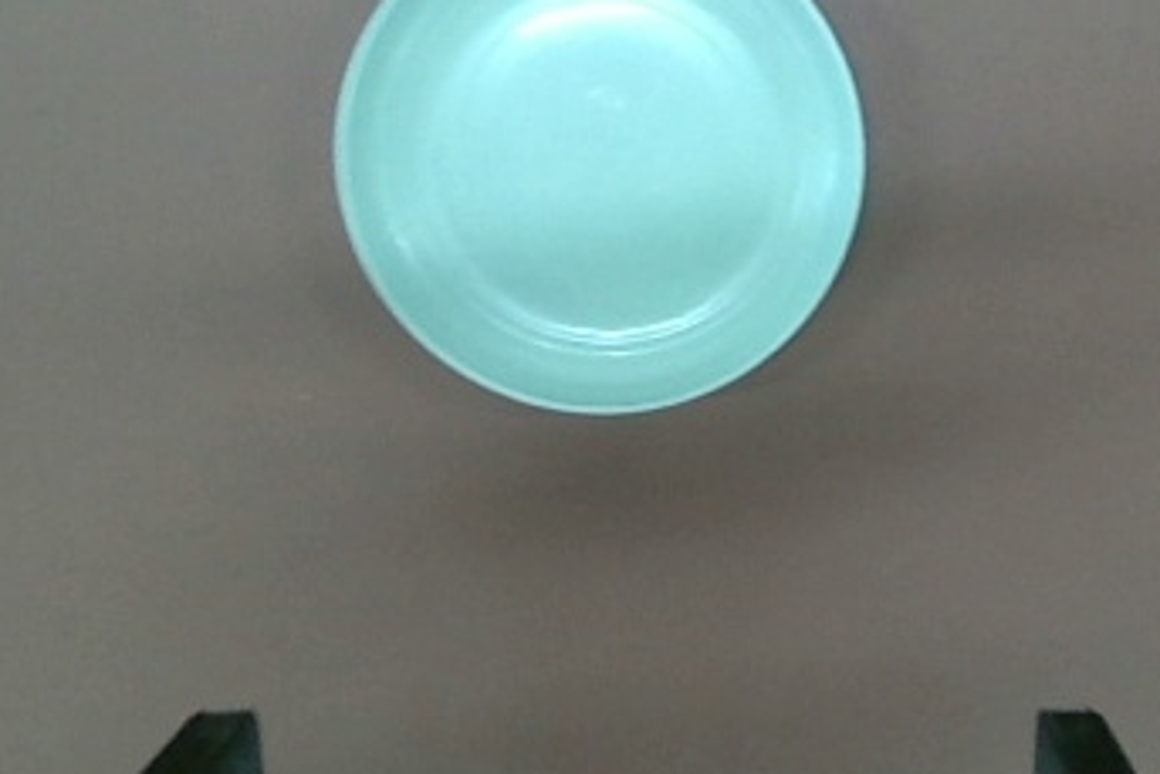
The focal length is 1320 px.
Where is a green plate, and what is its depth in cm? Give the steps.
Position in the image: (600, 136)
Endpoints: (336, 153), (864, 153)
Size in pixels = 864 - 336 = 528 px
Real size: about 19.7 cm
Distance = focal length * real size / size in pixels = 1320 * 19.7 / 528 = 49.2 cm
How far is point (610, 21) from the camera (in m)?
0.499
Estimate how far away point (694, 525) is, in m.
0.545
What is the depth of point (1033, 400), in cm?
54.2
